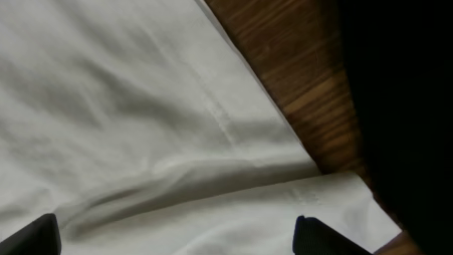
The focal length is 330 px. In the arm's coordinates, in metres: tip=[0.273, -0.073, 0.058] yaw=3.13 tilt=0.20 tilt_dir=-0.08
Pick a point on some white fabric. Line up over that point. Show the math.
White fabric: at (67, 100)
Going straight down, the gripper lands at: (213, 126)
Offset right in the picture ≈ -0.077 m
Offset up in the picture ≈ 0.005 m
Picture right, in the arm's axes = (cos(yaw), sin(yaw)) = (cos(3.13), sin(3.13)) = (-1.000, 0.012)
Picture up, in the arm's axes = (-sin(yaw), cos(yaw)) = (-0.012, -1.000)
Move = offset right × picture right + offset up × picture up = -0.077 × (-1.000, 0.012) + 0.005 × (-0.012, -1.000) = (0.077, -0.006) m
Goal = tip + move = (0.273, -0.073) + (0.077, -0.006) = (0.350, -0.079) m
Length of the move = √(0.077² + (-0.006)²) = 0.077 m
Lined up already (within 0.02 m)? 0.077 ≥ 0.02, so no
